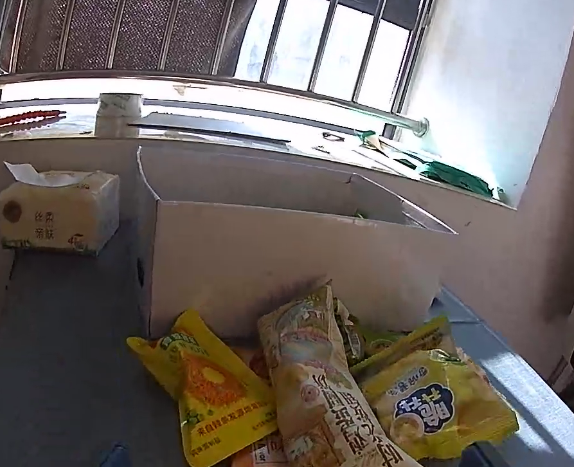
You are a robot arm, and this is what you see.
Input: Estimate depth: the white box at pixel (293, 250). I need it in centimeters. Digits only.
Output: 31.9
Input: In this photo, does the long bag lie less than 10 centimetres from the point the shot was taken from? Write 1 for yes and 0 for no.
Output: 0
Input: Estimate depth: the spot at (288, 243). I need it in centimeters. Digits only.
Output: 31.4
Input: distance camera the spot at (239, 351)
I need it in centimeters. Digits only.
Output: 29.9
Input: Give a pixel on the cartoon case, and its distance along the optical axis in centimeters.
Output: cartoon case not visible
